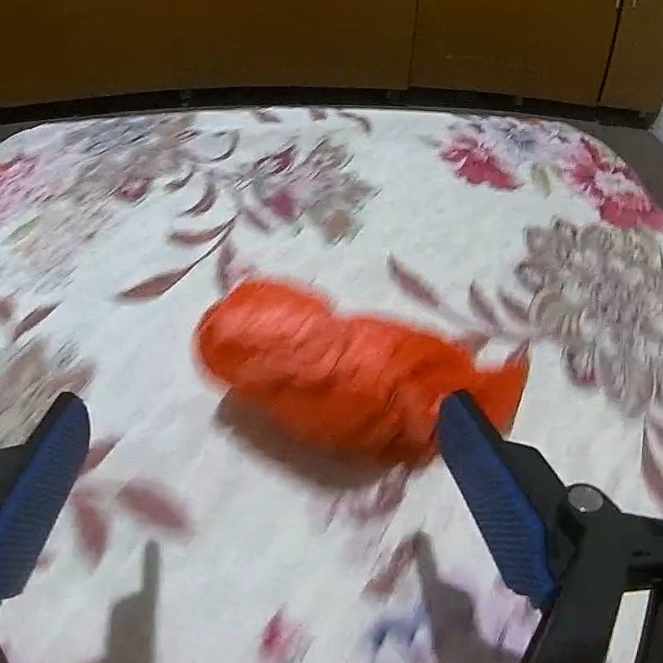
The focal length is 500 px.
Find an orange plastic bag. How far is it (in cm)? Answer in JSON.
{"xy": [360, 385], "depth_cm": 14.9}
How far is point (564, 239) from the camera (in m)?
0.273
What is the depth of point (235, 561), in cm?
14.8
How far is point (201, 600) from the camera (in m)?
0.137
